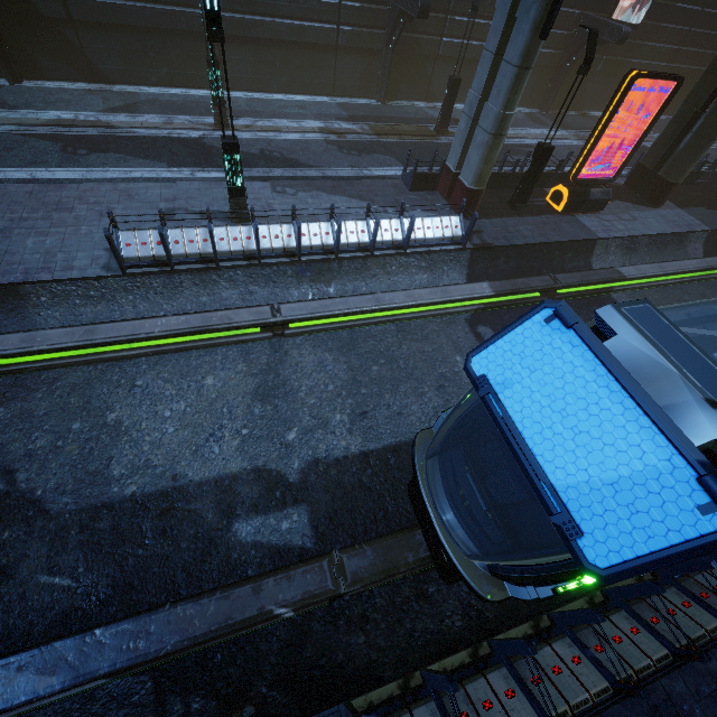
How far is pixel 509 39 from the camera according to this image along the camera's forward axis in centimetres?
1091

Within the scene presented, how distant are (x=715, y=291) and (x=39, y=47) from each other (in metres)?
31.5

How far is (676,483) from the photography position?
3000 mm

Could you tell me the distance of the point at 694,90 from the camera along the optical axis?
15.0 m

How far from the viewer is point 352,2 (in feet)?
58.5

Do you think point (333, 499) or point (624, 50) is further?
point (624, 50)

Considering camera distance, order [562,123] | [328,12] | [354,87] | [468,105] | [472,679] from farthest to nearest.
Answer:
[562,123] > [354,87] > [328,12] > [468,105] > [472,679]

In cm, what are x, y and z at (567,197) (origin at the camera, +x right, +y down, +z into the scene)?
(866, -666, 1486)

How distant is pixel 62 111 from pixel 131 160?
530 centimetres

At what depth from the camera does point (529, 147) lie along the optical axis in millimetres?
20016

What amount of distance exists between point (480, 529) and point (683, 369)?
313cm

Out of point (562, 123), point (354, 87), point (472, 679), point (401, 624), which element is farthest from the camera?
point (562, 123)

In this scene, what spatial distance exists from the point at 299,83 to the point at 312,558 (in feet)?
76.4

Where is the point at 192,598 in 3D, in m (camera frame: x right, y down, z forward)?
(-2.74, 3.96, 5.91)

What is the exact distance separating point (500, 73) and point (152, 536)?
15333mm

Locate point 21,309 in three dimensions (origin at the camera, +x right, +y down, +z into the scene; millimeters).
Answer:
(-8738, -1265, 9305)

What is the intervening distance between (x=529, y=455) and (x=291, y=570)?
4.81m

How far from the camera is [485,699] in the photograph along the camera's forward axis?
4988 millimetres

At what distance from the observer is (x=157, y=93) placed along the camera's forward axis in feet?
58.0

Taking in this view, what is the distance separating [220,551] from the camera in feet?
23.0

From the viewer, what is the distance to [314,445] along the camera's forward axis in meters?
8.62

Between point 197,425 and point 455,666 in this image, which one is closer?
point 455,666

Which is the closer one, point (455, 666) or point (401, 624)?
point (455, 666)
